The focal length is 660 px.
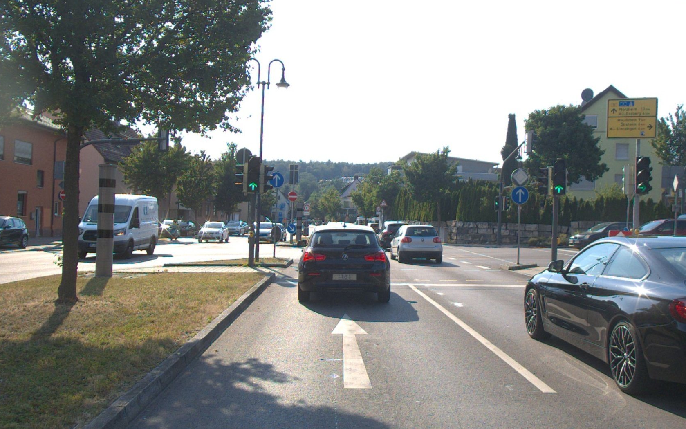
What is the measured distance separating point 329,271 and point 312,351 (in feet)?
12.3

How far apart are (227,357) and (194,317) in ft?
6.99

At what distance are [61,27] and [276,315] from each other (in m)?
5.22

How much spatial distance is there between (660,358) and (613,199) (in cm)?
4670

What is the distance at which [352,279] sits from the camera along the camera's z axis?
38.5 ft

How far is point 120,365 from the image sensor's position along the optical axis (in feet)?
20.7

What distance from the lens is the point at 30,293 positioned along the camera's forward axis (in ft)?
39.7

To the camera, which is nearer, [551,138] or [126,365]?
[126,365]

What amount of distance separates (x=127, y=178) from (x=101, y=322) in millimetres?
53256

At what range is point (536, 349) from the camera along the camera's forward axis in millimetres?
8110

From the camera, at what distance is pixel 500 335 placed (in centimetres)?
910

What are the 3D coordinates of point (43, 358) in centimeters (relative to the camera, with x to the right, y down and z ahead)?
(-302, 139, 665)

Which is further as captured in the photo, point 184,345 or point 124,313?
point 124,313

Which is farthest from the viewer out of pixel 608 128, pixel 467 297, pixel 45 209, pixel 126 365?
pixel 45 209

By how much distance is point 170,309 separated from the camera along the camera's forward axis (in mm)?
10619

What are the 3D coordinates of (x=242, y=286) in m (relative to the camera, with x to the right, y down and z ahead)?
(-2.16, 1.46, 14.12)

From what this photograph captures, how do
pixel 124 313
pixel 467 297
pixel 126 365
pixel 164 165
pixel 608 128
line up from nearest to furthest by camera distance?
pixel 126 365 < pixel 124 313 < pixel 467 297 < pixel 608 128 < pixel 164 165

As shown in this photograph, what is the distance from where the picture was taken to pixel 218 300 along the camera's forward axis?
11.9 m

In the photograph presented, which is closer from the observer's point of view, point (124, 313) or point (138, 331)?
point (138, 331)

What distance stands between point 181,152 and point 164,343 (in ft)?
163

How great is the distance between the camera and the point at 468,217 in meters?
51.6

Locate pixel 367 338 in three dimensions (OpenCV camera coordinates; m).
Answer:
(0.32, 1.55, 8.71)

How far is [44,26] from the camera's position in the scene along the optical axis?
8.10 meters
